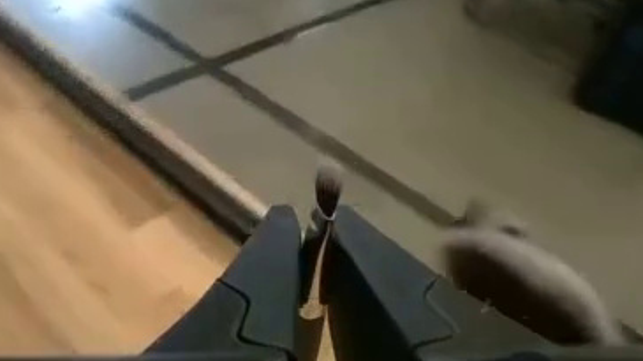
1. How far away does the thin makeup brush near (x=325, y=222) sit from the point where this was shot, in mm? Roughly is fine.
around 101 mm
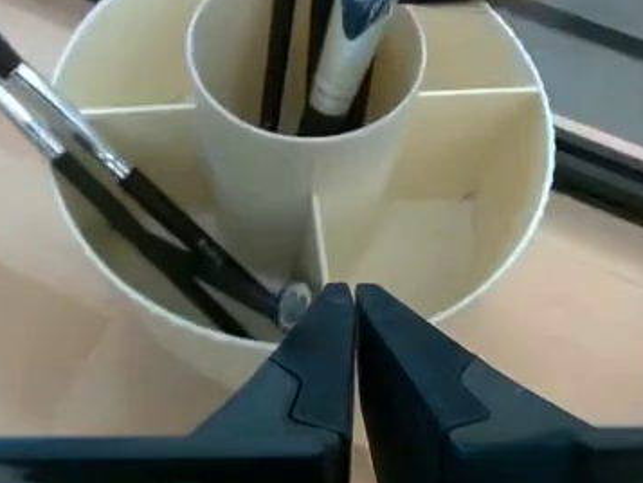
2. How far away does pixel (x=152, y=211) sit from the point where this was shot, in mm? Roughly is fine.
around 161 mm
